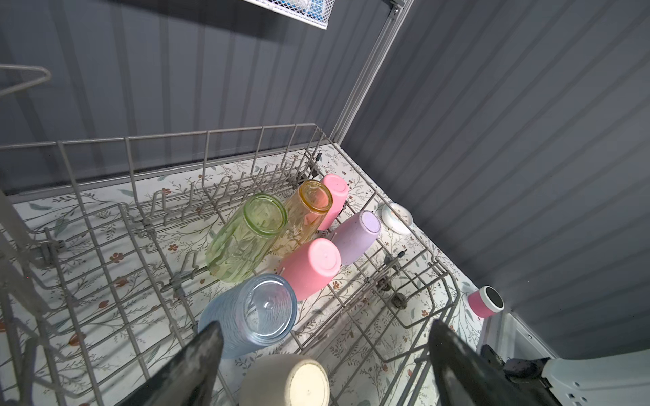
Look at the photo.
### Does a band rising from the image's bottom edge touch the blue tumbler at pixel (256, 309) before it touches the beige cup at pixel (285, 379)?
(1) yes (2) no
2

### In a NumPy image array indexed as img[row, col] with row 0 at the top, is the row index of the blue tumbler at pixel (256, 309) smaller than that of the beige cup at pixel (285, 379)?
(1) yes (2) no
1

